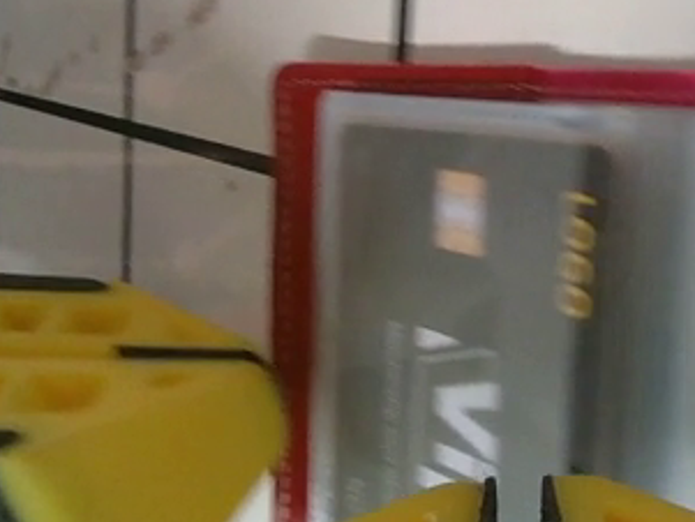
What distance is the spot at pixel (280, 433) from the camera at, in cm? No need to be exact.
Approximately 15 centimeters.
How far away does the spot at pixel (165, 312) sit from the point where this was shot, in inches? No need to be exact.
Approximately 6 inches.
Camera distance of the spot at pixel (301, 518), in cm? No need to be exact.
Approximately 17 centimeters.
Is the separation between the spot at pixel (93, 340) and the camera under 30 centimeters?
Yes.
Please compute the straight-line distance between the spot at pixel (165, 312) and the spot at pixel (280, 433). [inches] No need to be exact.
Approximately 1 inch.
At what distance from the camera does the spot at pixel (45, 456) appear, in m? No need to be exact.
Approximately 0.12 meters.
